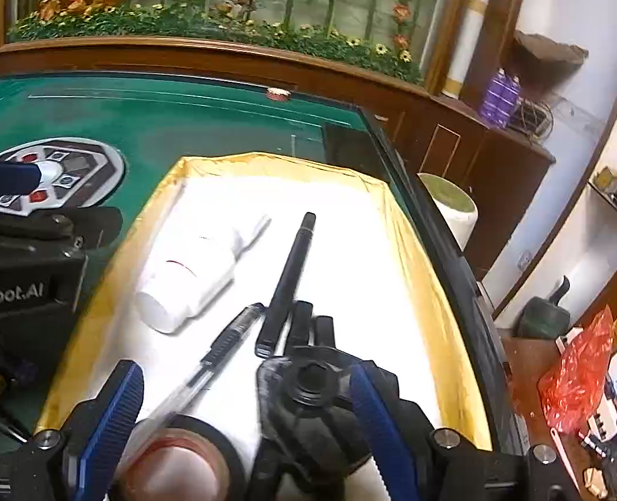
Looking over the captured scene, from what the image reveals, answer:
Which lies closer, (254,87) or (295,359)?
(295,359)

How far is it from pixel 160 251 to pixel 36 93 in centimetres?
50.8

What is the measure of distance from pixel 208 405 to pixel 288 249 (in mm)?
141

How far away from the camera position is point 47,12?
935 millimetres

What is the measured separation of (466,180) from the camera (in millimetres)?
1332

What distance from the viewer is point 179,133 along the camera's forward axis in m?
0.41

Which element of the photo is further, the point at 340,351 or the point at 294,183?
the point at 294,183

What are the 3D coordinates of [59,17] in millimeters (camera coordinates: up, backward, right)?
(956, -956, -922)

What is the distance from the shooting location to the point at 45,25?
95.2cm

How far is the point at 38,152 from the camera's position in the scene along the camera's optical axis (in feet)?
1.03

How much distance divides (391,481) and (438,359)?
13.2 centimetres

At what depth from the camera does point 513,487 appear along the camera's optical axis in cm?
6.3

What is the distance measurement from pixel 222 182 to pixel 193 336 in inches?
6.03

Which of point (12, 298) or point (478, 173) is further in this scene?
point (478, 173)

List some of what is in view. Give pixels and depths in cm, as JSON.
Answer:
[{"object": "long black rod", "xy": [288, 273], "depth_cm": 24.4}, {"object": "black grip", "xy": [225, 343], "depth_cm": 18.8}]

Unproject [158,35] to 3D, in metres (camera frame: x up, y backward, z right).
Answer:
(0.813, -1.090, -0.517)

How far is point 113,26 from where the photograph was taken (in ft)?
3.40

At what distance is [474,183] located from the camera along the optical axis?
1.34 meters
